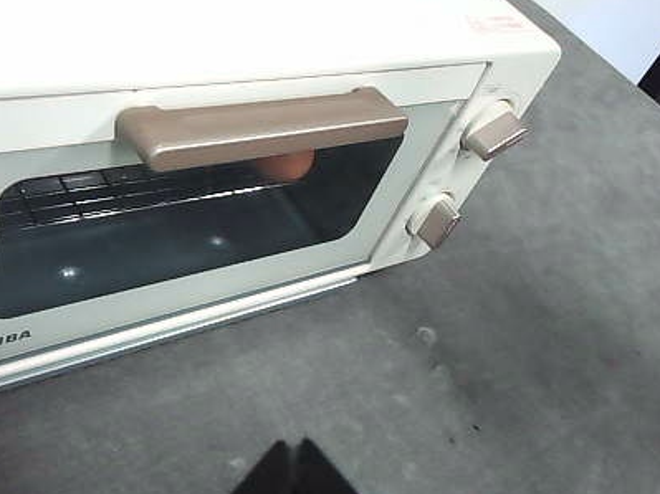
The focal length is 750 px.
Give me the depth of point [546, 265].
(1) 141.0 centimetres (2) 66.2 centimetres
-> 2
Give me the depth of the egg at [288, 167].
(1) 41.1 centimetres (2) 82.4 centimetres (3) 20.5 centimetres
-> 1
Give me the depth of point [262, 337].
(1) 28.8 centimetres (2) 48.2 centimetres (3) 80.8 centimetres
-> 2
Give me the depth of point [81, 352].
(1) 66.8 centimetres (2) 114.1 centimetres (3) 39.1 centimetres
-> 3
